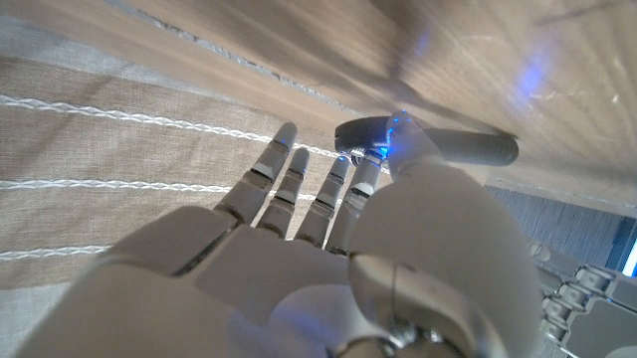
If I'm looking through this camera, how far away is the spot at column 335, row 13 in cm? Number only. 9.4
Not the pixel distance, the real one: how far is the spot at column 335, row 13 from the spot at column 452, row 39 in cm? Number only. 4.8
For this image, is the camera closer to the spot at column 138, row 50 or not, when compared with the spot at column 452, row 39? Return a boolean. False
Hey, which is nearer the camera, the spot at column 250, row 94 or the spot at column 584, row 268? spot at column 584, row 268
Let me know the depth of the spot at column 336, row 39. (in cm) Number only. 11.3
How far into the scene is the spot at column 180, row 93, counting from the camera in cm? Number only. 38.1
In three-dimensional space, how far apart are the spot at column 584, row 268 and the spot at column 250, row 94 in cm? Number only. 42.9
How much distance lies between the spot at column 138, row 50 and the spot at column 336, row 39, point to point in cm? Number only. 27.3
